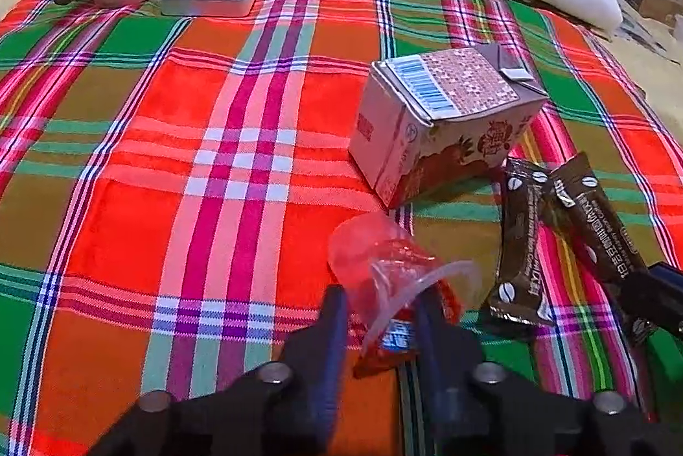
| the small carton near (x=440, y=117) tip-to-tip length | 3.4 inches |
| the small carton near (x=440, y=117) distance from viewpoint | 5.1 inches |
